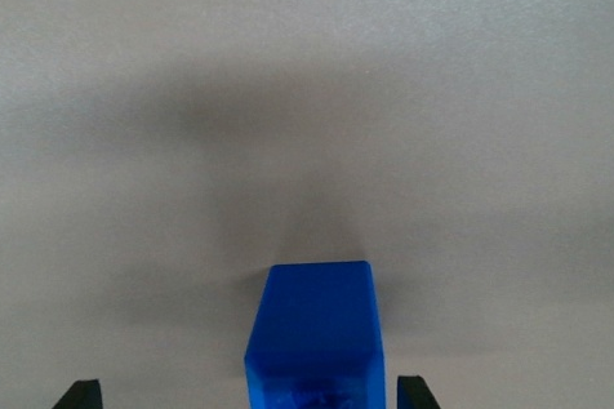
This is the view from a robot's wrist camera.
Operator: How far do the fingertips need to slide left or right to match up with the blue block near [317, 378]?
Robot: 2.0 cm to the right
